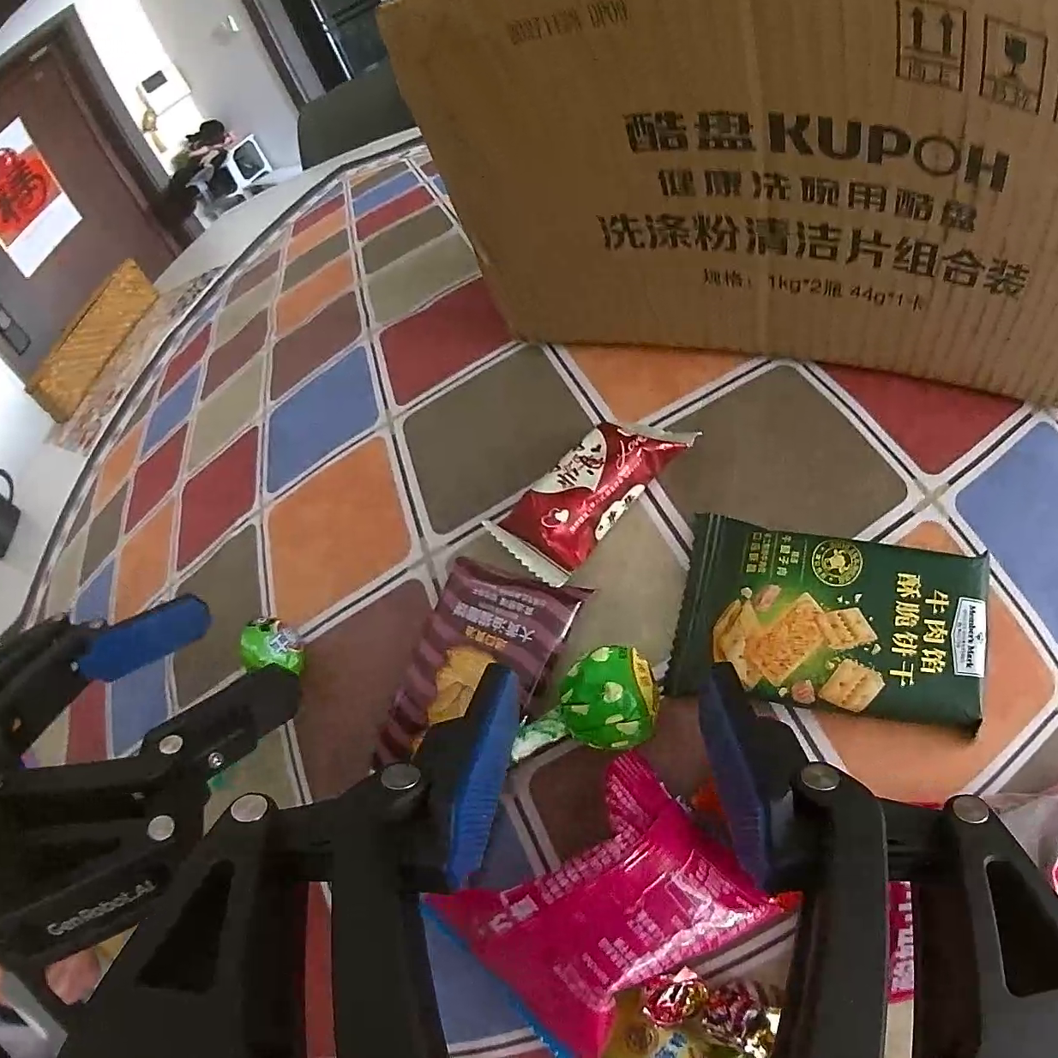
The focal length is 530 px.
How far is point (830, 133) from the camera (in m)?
0.093
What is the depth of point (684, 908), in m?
0.087
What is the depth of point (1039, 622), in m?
0.114
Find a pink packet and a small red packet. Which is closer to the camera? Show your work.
Pink packet: pixel (655, 897), depth ~ 8.7 cm
Small red packet: pixel (565, 513), depth ~ 14.4 cm
Depths: 8.7 < 14.4
Closer: pink packet
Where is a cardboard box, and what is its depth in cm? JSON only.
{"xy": [908, 158], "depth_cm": 9.0}
